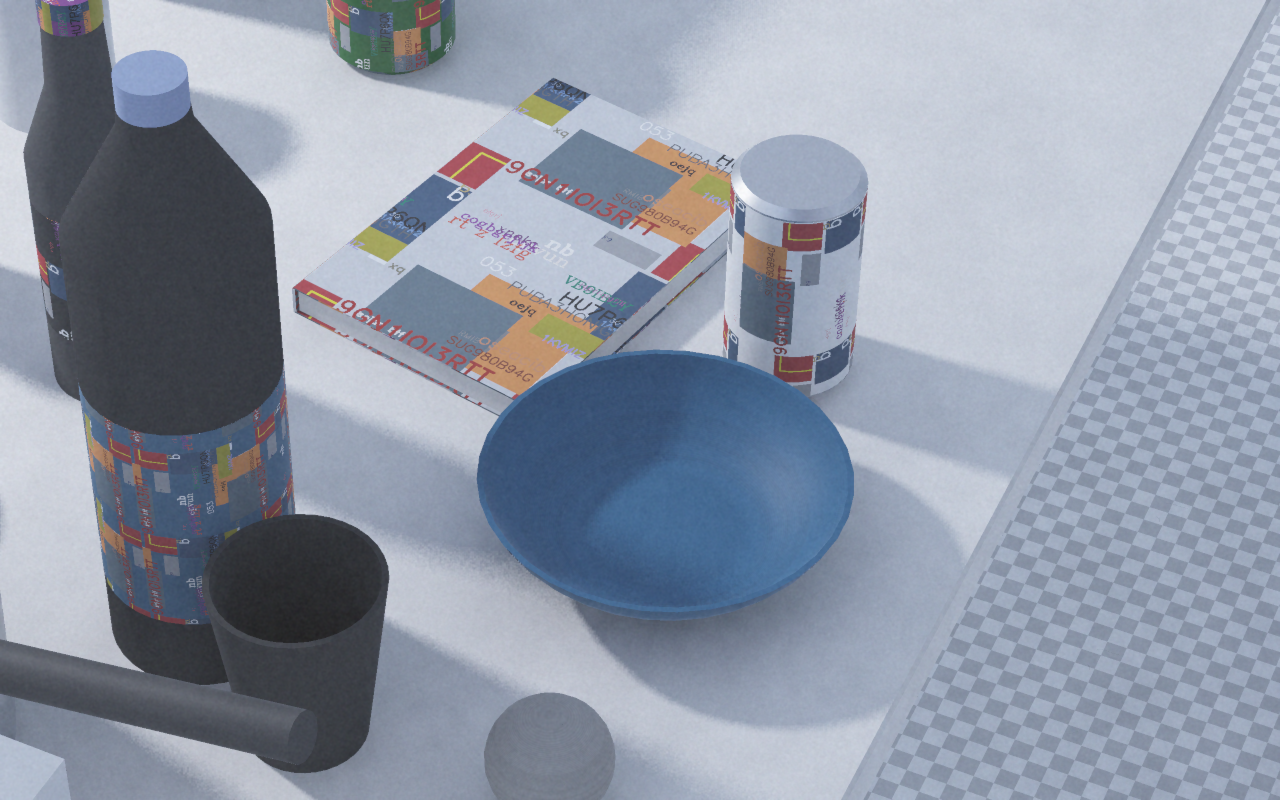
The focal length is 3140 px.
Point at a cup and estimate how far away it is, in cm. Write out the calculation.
Location: (299, 603)
Edge pixels: (214, 631), (378, 653)
Span in the image = √((378 - 214)² + (653 - 631)²) = 165 px
Real span ≈ 7.1 cm
Depth = focal length · real span / span in the image = 3140 · 7.1 / 165 = 135.1 cm
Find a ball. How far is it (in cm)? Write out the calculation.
Location: (549, 750)
Edge pixels: (485, 746), (613, 746)
Span in the image = 613 - 485 = 128 px
Real span ≈ 5.5 cm
Depth = focal length · real span / span in the image = 3140 · 5.5 / 128 = 134.9 cm
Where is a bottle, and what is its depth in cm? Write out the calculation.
Location: (173, 362)
Edge pixels: (78, 380), (282, 354)
Span in the image = √((282 - 78)² + (380 - 354)²) = 206 px
Real span ≈ 8.6 cm
Depth = focal length · real span / span in the image = 3140 · 8.6 / 206 = 131.1 cm
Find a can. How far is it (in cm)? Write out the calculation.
Location: (795, 260)
Edge pixels: (782, 379), (803, 135)
Span in the image = √((803 - 782)² + (379 - 135)²) = 245 px
Real span ≈ 12.2 cm
Depth = focal length · real span / span in the image = 3140 · 12.2 / 245 = 156.4 cm
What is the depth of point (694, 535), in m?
1.494
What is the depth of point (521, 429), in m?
1.507
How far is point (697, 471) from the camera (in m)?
1.526
